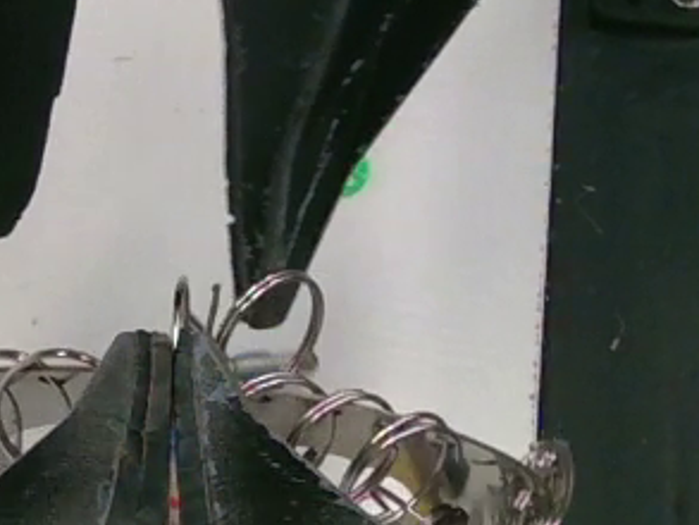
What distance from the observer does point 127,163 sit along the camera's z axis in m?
0.388

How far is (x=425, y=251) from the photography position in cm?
38.0

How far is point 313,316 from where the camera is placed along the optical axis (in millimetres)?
359

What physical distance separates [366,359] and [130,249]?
0.306 feet

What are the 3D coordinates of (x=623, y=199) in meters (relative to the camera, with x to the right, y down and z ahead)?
(0.098, -0.023, 0.399)

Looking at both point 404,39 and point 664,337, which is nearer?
point 404,39

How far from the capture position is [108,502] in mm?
84

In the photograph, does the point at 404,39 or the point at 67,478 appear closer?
the point at 67,478

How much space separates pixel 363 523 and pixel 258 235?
0.076 metres

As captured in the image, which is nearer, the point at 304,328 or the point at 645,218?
the point at 304,328

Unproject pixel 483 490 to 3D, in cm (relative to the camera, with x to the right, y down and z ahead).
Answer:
(2.5, 4.4, 20.8)

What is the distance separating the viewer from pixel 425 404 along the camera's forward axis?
1.153 ft

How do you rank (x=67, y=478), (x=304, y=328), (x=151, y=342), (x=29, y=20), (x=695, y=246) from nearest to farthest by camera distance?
1. (x=67, y=478)
2. (x=151, y=342)
3. (x=29, y=20)
4. (x=304, y=328)
5. (x=695, y=246)

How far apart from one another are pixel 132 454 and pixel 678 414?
0.963 ft

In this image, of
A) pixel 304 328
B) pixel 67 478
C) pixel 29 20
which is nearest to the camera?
pixel 67 478

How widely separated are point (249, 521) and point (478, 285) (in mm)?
298

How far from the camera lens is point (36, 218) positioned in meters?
0.376

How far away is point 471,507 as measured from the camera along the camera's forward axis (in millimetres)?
205

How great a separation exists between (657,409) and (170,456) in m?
0.285

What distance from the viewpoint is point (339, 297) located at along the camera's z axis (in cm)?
36.9

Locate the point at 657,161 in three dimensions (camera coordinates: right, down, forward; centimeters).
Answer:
(11.2, -3.8, 40.7)

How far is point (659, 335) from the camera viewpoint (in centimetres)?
37.3

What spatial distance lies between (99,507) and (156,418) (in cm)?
2.5
